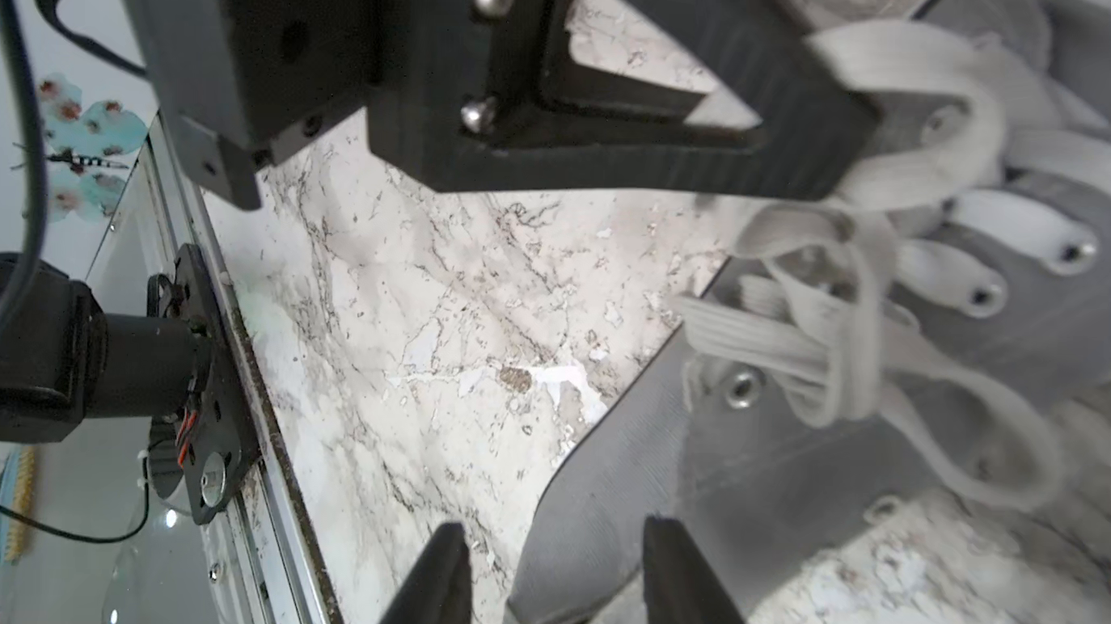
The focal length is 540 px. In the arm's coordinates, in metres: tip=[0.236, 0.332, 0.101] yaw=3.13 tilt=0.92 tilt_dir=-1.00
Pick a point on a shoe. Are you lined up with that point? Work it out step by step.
Shoe: at (1070, 217)
Going straight down, the gripper lands at: (727, 491)
Error right in the image ≈ 0.083 m
Error up in the image ≈ 0.056 m
Image right, in the arm's axes = (cos(yaw), sin(yaw)) = (cos(3.13), sin(3.13)) = (-1.000, 0.012)
Image up, in the arm's axes = (-sin(yaw), cos(yaw)) = (-0.012, -1.000)
Move = error right × image right + error up × image up = 0.083 × (-1.000, 0.012) + 0.056 × (-0.012, -1.000) = (-0.084, -0.055) m
Target = tip + move = (0.236, 0.332) + (-0.084, -0.055) = (0.152, 0.277) m
Length of the move = √((-0.084)² + (-0.055)²) = 0.100 m
Lined up (within 0.02 m)? 0.100 ≥ 0.02, so no
